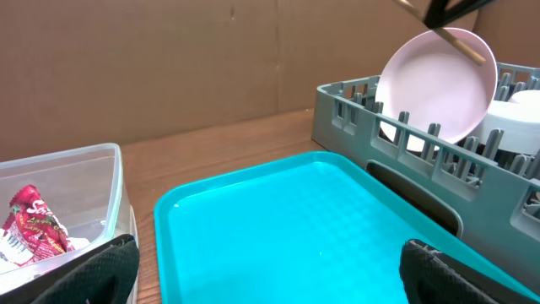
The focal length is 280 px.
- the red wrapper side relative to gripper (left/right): Left
